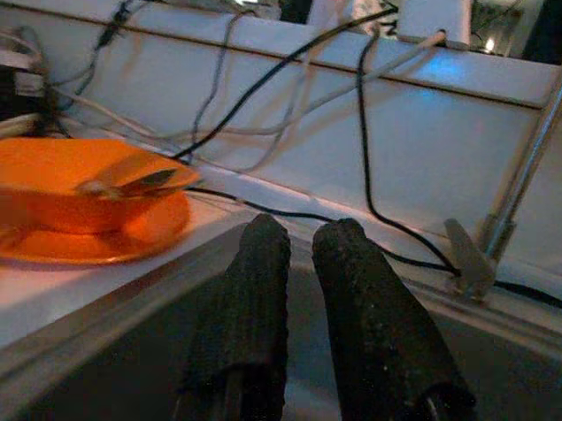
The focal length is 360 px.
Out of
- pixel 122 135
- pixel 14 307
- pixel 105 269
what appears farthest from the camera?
pixel 122 135

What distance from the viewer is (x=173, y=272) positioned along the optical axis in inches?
12.05

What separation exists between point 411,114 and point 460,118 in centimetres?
4.9

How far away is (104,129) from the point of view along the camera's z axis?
564mm

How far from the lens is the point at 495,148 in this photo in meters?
0.37

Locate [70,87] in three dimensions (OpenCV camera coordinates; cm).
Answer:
(-35.1, -20.6, 58.4)

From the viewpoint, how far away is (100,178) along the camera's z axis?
0.40m

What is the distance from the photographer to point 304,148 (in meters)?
0.45

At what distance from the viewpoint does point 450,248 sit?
40.2cm

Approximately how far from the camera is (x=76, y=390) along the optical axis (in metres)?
0.20

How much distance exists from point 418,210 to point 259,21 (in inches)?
11.53

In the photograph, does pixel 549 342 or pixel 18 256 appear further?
pixel 549 342

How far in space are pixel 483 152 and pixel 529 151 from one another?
0.05m

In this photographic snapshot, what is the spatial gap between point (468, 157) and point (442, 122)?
4.7 cm

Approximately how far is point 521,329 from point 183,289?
0.31m

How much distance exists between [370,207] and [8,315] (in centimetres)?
30.7

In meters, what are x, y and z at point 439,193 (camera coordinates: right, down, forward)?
(0.178, -0.019, 0.397)

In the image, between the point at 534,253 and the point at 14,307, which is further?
the point at 534,253

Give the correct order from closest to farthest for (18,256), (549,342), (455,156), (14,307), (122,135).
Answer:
(14,307), (18,256), (549,342), (455,156), (122,135)

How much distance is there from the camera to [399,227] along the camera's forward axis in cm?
37.7

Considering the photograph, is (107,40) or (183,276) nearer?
(183,276)

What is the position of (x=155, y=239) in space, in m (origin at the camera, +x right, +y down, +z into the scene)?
(-0.119, 0.027, 0.334)

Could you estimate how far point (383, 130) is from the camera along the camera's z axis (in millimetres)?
403
